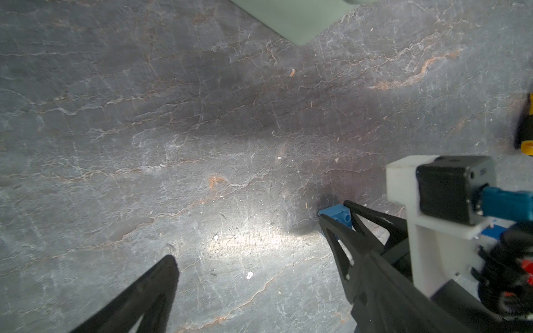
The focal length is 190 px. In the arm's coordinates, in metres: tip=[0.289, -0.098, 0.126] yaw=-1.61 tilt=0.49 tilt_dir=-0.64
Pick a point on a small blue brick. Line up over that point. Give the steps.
Small blue brick: at (337, 212)
Where the gripper would land: (237, 203)
Error right in the picture ~ 0.117 m
Error up in the picture ~ -0.015 m
Picture right, in the arm's axes = (cos(yaw), sin(yaw)) = (cos(-1.61), sin(-1.61)) = (-0.039, -0.999)
Picture up, in the arm's axes = (-sin(yaw), cos(yaw)) = (0.999, -0.039)
Move = error right * picture right + error up * picture up = 0.117 * (-0.039, -0.999) + (-0.015) * (0.999, -0.039) = (-0.020, -0.116) m
Target = tip + move = (0.289, -0.098) + (-0.020, -0.116) = (0.269, -0.214) m
Length of the move = sqrt((-0.020)**2 + (-0.116)**2) = 0.118 m
Already lined up (within 0.02 m)? 0.118 >= 0.02, so no
